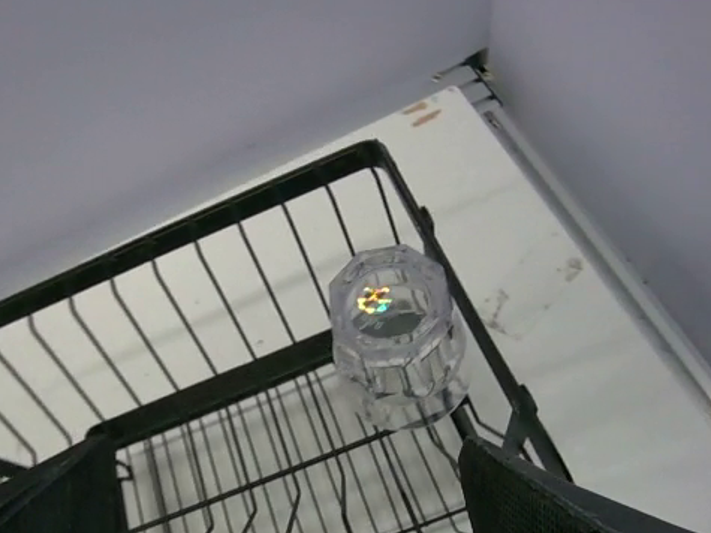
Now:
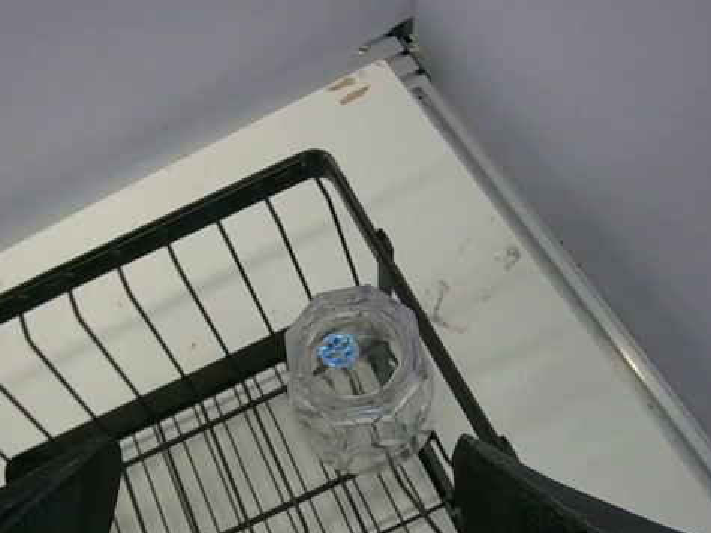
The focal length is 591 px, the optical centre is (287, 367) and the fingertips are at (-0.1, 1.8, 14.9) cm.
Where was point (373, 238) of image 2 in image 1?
[416, 215]
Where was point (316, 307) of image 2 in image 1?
[358, 263]
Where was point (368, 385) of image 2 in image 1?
[400, 332]
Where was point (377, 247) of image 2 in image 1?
[420, 223]
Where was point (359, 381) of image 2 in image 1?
[393, 329]
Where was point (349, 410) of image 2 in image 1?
[380, 348]
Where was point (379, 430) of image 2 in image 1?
[409, 376]
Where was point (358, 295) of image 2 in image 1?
[397, 255]
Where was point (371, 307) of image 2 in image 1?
[407, 264]
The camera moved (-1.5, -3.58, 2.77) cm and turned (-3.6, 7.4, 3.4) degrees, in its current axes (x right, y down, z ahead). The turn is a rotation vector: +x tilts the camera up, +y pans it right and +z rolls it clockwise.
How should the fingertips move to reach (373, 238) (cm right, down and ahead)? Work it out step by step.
In image 1: (416, 215)
Lens distortion: small
Without the rotation = (416, 215) rotated by (3.6, -7.4, -3.4) degrees = (329, 173)
Disparity in y = 173 − 238 = -65 px
Pixels from centre = 173 − 367 = -194 px
Depth = (focal length × move down − pixels from centre × move ahead) ÷ disparity = (591 × (-3.58) − (-194) × 2.77) ÷ (-65) = (-2115.78 − (-537.38)) ÷ (-65) = -1578.4 ÷ (-65) = 24.3 cm
Right of the camera = (x − centre x) × depth ÷ focal length = (373 − 287) × 24.3 ÷ 591 = 3.5 cm
Down from the camera = (y − centre y) × depth ÷ focal length = (238 − 367) × 24.3 ÷ 591 = -5.3 cm
From the fingertips = (right, down, depth) − fingertips = (3.5, -5.3, 24.3) − (-0.1, 1.8, 14.9) = (3.6, -7.1, 9.4) cm
Would closing now pinch that exact spot? no
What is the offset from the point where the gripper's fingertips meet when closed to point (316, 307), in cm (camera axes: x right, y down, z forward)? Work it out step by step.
In image 1: (358, 263)
Lens distortion: small
Without the rotation = (358, 263) rotated by (3.6, -7.4, -3.4) degrees = (274, 223)
Disparity in y = 223 − 307 = -84 px
Pixels from centre = 223 − 367 = -144 px
Depth = (focal length × move down − pixels from centre × move ahead) ÷ disparity = (591 × (-3.58) − (-144) × 2.77) ÷ (-84) = (-2115.78 − (-398.88)) ÷ (-84) = -1716.9 ÷ (-84) = 20.4 cm
Right of the camera = (x − centre x) × depth ÷ focal length = (316 − 287) × 20.4 ÷ 591 = 1.0 cm
Down from the camera = (y − centre y) × depth ÷ focal length = (307 − 367) × 20.4 ÷ 591 = -2.1 cm
From the fingertips = (right, down, depth) − fingertips = (1.0, -2.1, 20.4) − (-0.1, 1.8, 14.9) = (1.1, -3.9, 5.5) cm
Would closing now pinch that exact spot? no
